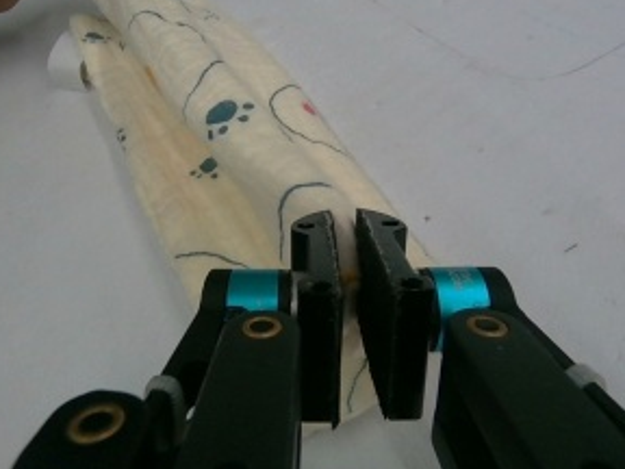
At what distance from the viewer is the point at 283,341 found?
2.52 inches

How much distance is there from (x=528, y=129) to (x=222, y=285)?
0.456ft

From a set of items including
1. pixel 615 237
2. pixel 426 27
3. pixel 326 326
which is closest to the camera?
pixel 326 326

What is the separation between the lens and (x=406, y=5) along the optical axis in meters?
0.238

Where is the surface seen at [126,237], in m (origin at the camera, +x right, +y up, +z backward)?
(-0.078, -0.001, -0.196)

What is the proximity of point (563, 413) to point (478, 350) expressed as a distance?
0.013 meters

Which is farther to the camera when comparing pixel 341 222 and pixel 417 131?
pixel 417 131

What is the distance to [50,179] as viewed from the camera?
23.6 cm

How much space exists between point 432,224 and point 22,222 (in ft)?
0.625

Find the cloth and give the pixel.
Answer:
[205,105]

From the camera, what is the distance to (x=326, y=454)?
0.128 m

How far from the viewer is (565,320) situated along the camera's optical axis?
13.3 centimetres

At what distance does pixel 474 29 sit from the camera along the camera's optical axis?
0.214 metres

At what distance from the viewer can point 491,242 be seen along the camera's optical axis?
0.498ft

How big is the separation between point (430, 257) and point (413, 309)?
8.0 cm

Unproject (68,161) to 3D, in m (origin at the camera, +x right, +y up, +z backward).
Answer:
(-0.127, 0.038, -0.240)

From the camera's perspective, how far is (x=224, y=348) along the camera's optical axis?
6.2 cm

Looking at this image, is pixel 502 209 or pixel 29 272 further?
pixel 29 272
